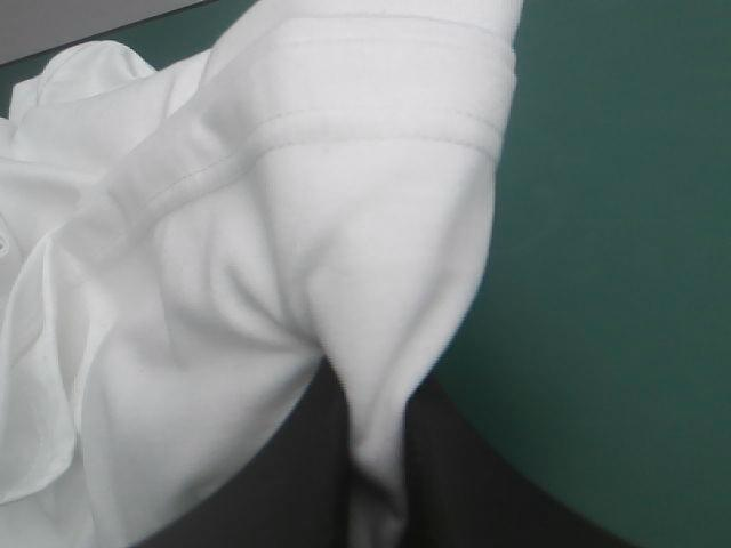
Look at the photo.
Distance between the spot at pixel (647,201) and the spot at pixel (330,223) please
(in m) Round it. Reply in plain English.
The 3D distance between the spot at pixel (647,201) and the spot at pixel (330,223) comes to 0.17 m.

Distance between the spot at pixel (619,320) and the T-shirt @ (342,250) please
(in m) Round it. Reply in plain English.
The 3D distance between the spot at pixel (619,320) and the T-shirt @ (342,250) comes to 0.16 m.

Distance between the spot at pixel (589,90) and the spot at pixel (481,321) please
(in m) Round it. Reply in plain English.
The 3D distance between the spot at pixel (589,90) and the spot at pixel (481,321) comes to 0.11 m.

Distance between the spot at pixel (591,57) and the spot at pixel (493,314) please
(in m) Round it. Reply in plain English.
The 3D distance between the spot at pixel (591,57) and the spot at pixel (493,314) comes to 0.12 m.

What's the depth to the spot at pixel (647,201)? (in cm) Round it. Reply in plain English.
The spot at pixel (647,201) sits 23 cm from the camera.

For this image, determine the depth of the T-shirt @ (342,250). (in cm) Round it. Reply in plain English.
From the lens, the T-shirt @ (342,250) is about 11 cm away.

